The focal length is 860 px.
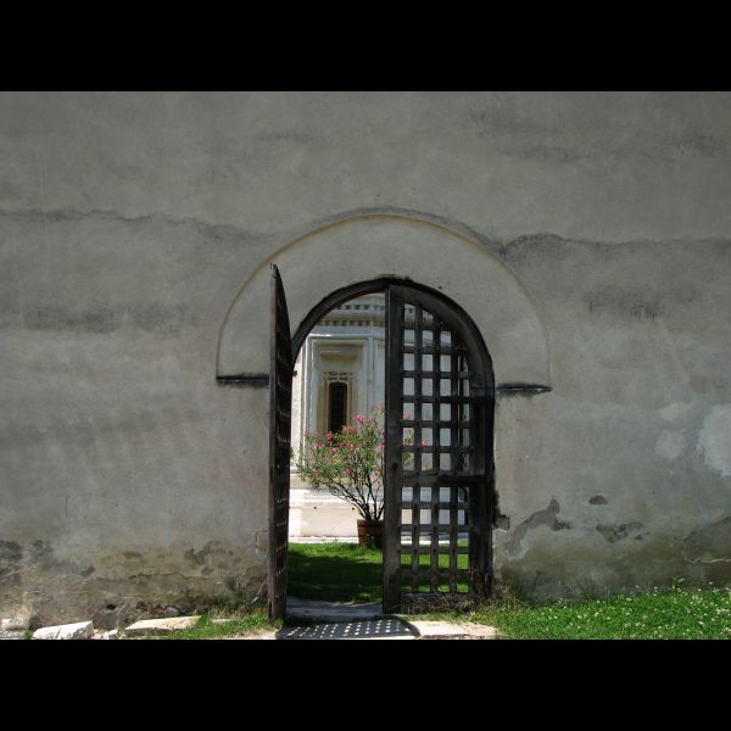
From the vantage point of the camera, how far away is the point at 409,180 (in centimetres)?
645

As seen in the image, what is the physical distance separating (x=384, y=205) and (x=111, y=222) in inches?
80.4

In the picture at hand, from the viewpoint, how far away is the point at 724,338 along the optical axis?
6.48 meters

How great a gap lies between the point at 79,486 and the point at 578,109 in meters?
4.70

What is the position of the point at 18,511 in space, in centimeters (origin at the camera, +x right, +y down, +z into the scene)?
(-251, 106, 620)

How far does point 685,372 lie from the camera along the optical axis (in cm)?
645

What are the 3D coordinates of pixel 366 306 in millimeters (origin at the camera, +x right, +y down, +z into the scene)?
(12, -1158, 16766)

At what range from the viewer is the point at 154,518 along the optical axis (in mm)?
6180

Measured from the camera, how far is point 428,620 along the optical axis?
601cm

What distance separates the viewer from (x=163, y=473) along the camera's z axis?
6211 mm

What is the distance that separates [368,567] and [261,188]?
4914mm

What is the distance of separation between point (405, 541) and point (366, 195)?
7.04 metres

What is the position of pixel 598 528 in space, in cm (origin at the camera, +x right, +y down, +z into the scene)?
(172, 120, 630)

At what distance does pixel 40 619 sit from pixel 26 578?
0.31 m

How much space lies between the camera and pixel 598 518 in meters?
6.31

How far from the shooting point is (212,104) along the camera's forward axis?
648 centimetres

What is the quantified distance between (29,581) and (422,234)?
12.5 feet

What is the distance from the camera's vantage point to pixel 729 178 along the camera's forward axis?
21.7ft
